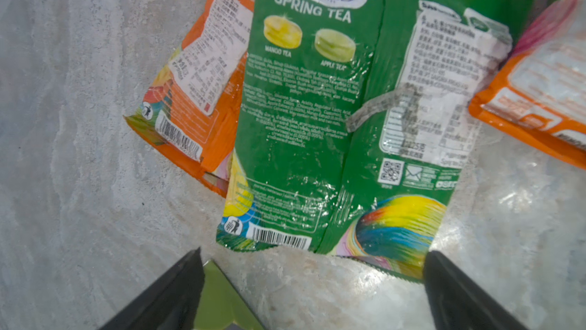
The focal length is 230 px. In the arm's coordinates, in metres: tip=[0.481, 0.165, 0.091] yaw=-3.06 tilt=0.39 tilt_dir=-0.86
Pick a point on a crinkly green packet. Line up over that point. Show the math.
Crinkly green packet: pixel (323, 103)
Going straight down, the gripper lands at: (325, 223)
Error right in the image ≈ 0.001 m
Error up in the image ≈ 0.060 m
Image right, in the arm's axes = (cos(yaw), sin(yaw)) = (cos(-3.06), sin(-3.06)) = (-0.997, -0.082)
Image up, in the arm's axes = (-sin(yaw), cos(yaw)) = (0.082, -0.997)
Move = error right · image right + error up · image up = 0.001 · (-0.997, -0.082) + 0.060 · (0.082, -0.997) = (0.004, -0.060) m
Goal = tip + move = (0.481, 0.165) + (0.004, -0.060) = (0.485, 0.105) m
Distance to move = √(0.004² + (-0.060)²) = 0.060 m
Lined up before the move (within 0.02 m)? 0.060 ≥ 0.02, so no
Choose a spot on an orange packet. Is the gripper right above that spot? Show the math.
Orange packet: pixel (204, 66)
Going straight down, the gripper lands at: (325, 223)
Error right in the image ≈ -0.071 m
Error up in the image ≈ 0.078 m
Image right, in the arm's axes = (cos(yaw), sin(yaw)) = (cos(-3.06), sin(-3.06)) = (-0.997, -0.082)
Image up, in the arm's axes = (-sin(yaw), cos(yaw)) = (0.082, -0.997)
Move = error right · image right + error up · image up = -0.071 · (-0.997, -0.082) + 0.078 · (0.082, -0.997) = (0.077, -0.072) m
Goal = tip + move = (0.481, 0.165) + (0.077, -0.072) = (0.558, 0.093) m
Distance to move = √(0.077² + (-0.072)²) = 0.105 m
Lined up (within 0.02 m)? 0.105 ≥ 0.02, so no
